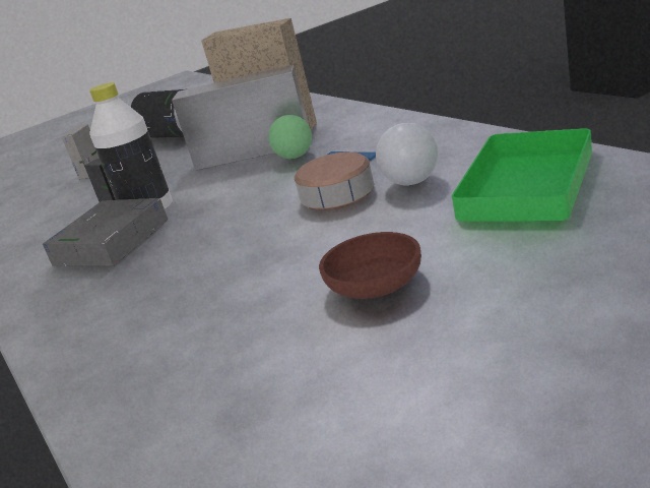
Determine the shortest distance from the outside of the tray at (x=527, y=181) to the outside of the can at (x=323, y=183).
11.0 cm

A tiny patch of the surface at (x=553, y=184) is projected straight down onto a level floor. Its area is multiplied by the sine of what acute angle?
90°

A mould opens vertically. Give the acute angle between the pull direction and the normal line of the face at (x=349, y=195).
89°

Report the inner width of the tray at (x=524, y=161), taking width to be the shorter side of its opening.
10.2 cm

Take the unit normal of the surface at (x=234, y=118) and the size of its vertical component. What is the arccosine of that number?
90°

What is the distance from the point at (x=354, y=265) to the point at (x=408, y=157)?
16.1 cm

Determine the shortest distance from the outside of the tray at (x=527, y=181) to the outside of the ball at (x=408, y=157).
4.0 cm

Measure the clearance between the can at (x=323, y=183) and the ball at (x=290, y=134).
9.4 cm

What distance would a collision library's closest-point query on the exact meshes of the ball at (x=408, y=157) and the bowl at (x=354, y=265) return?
12.7 cm

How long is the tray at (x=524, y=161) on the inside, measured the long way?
15.6 cm

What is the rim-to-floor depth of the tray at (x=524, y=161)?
2.2 cm

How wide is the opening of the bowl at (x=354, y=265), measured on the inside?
8.0 cm

